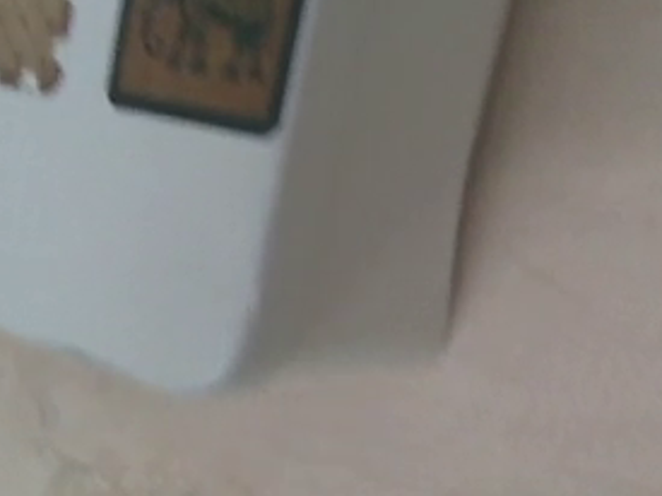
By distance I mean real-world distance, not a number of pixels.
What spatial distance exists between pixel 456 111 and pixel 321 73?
0.055m

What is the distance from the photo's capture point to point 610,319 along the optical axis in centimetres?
21.0

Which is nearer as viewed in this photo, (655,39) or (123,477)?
(655,39)

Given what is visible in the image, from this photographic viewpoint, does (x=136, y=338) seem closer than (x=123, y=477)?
Yes

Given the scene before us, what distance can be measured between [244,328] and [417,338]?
0.069m

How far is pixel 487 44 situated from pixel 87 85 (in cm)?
8.7

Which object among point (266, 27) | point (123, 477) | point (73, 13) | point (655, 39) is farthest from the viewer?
point (123, 477)

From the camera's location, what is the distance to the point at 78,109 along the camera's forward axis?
18.5cm

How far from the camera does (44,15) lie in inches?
7.50

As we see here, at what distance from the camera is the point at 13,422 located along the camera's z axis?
316 mm

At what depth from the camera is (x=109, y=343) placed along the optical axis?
0.177m

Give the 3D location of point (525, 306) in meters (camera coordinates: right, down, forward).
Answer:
(0.046, 0.014, 0.222)

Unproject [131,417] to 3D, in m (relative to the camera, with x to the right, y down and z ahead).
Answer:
(-0.059, 0.051, 0.288)

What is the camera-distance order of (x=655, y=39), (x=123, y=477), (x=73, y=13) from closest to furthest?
(x=73, y=13)
(x=655, y=39)
(x=123, y=477)

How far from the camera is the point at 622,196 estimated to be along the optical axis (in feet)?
0.693

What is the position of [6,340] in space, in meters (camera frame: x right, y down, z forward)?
(-0.105, 0.031, 0.321)

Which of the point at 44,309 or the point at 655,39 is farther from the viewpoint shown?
the point at 655,39

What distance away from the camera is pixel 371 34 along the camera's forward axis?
0.173m

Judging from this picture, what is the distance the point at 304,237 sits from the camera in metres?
0.166

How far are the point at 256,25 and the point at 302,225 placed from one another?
3.3cm

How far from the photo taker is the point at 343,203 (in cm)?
17.5

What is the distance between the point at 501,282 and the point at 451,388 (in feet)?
0.095

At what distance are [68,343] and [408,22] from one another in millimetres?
88
